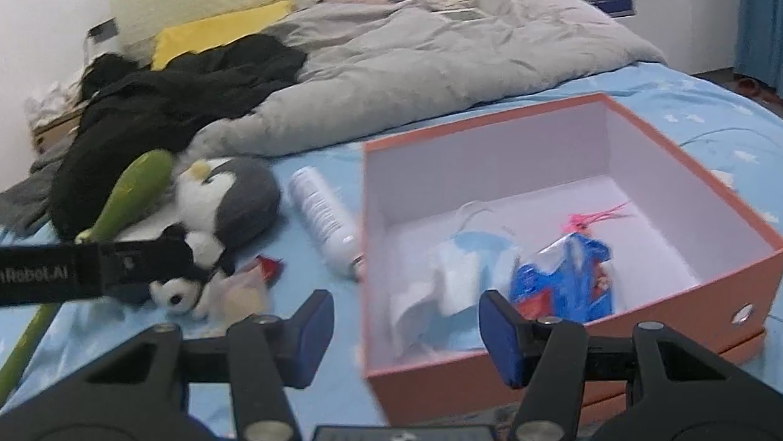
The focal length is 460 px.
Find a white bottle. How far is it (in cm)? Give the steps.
Location: (327, 219)
Opposite edges: (309, 235), (351, 212)
Size in the image = √((351 − 309)² + (235 − 212)²) = 48 px
Real size ≈ 5.7 cm
Depth = focal length × real size / size in the image = 460 × 5.7 / 48 = 54.6 cm
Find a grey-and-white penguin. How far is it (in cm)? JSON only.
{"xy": [231, 200], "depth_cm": 55.0}
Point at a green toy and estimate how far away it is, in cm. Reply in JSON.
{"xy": [131, 194], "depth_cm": 50.7}
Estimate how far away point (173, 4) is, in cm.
177.0
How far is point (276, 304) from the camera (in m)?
0.491
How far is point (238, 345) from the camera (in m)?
0.082
